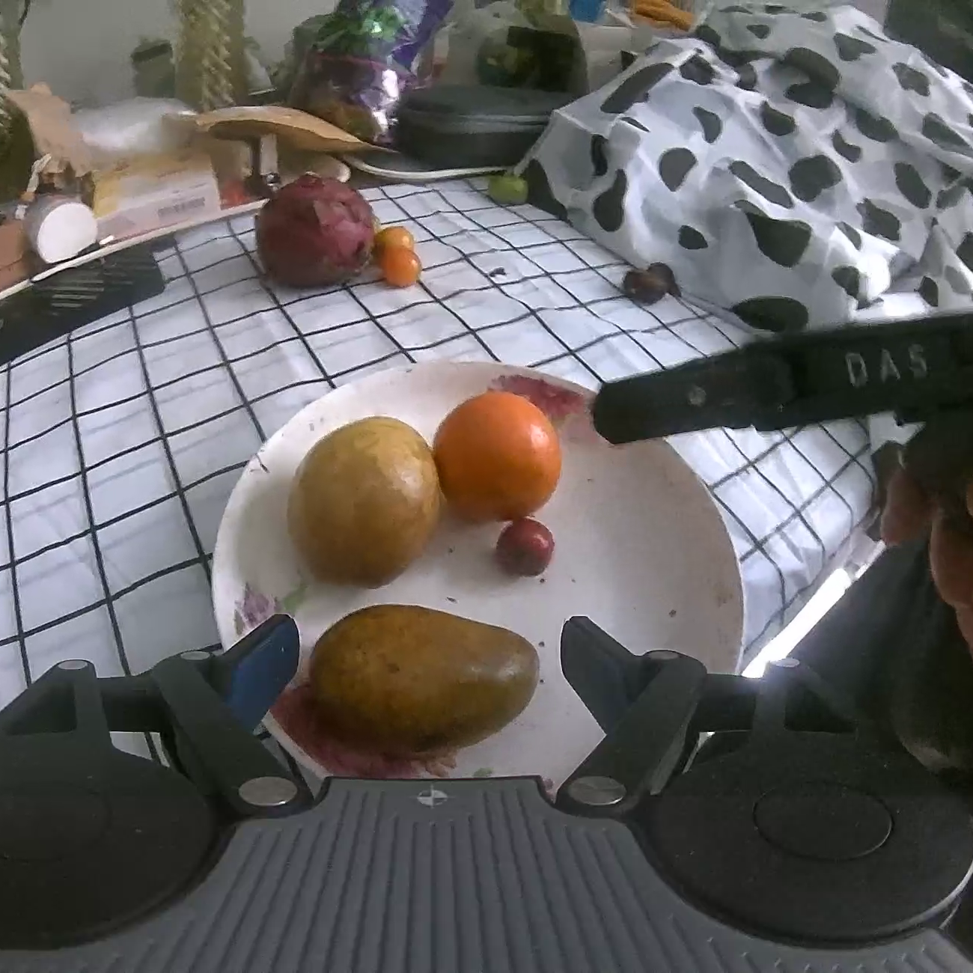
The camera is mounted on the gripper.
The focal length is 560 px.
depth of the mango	15.7 cm
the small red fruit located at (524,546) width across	2.3 cm
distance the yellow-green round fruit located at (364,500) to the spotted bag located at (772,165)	56.2 cm
